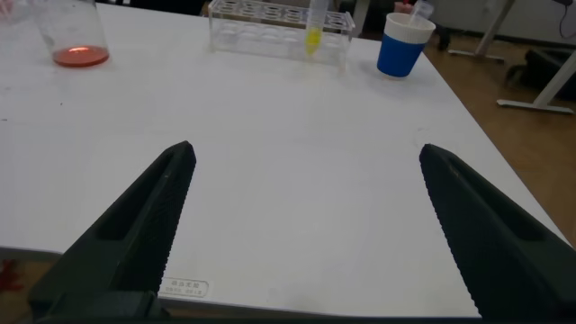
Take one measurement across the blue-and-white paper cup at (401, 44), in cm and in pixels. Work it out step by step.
True size ≈ 6.4 cm
Endpoints: (382, 40), (421, 50)
Size in pixels = √((421 − 382)² + (50 − 40)²) = 40 px
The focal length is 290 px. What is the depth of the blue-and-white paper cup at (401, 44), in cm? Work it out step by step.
Depth = focal length × true size ÷ size in pixels = 290 × 6.4 ÷ 40 = 46.4 cm
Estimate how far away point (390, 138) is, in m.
0.386
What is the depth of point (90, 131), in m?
0.327
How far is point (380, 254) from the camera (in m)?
0.258
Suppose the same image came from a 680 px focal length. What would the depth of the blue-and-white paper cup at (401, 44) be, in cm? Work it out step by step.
Depth = focal length × true size ÷ size in pixels = 680 × 6.4 ÷ 40 = 108.8 cm
